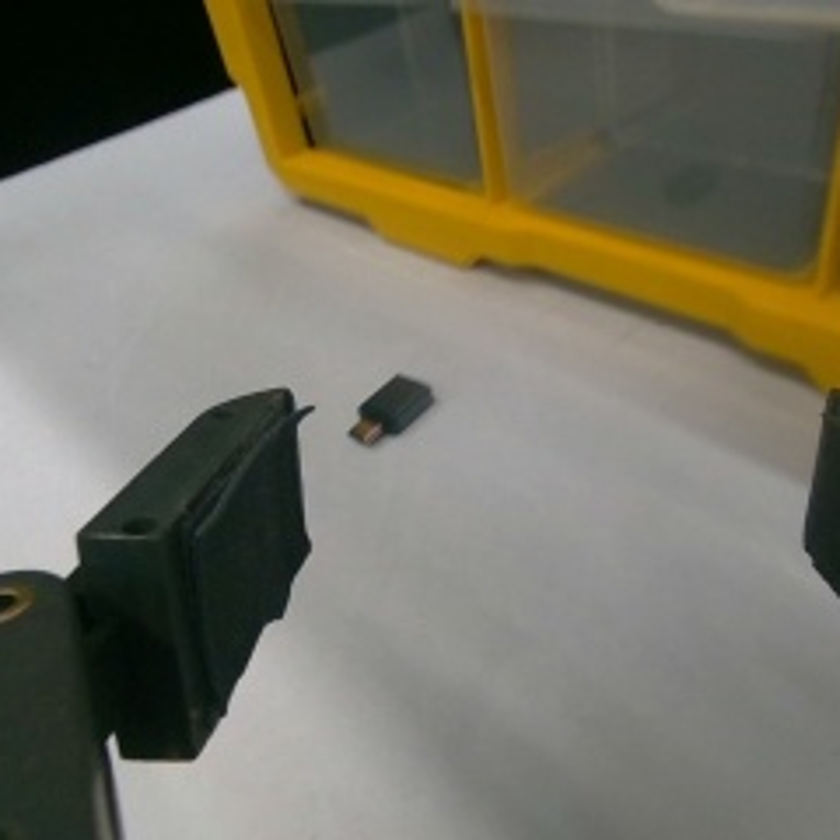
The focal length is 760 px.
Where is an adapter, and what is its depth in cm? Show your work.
Position in the image: (390, 411)
Edges: (361, 440), (418, 383)
Apparent span = √((418 − 361)² + (440 − 383)²) = 81 px
Physical span ≈ 2.5 cm
Depth = focal length × physical span / apparent span = 760 × 2.5 / 81 = 23.5 cm
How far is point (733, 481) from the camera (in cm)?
19.3
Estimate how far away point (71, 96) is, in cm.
71.3
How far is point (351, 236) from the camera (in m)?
0.33
